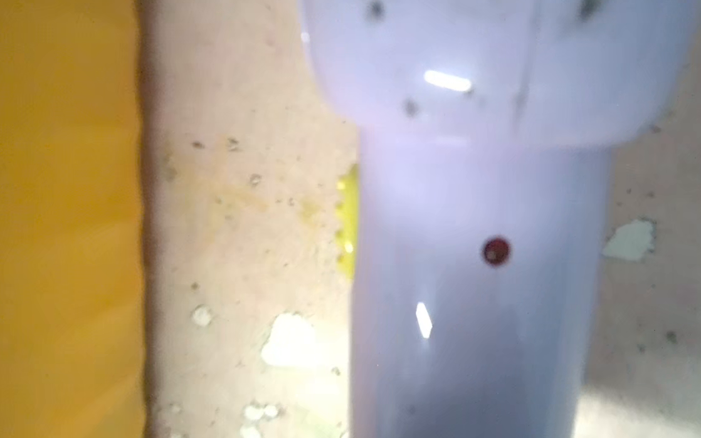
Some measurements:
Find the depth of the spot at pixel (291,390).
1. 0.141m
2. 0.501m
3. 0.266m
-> 1
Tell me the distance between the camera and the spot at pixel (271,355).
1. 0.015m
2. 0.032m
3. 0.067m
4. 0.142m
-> 4
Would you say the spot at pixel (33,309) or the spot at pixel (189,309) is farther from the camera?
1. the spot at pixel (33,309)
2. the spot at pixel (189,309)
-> 2
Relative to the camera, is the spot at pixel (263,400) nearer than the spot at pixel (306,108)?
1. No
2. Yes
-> 1
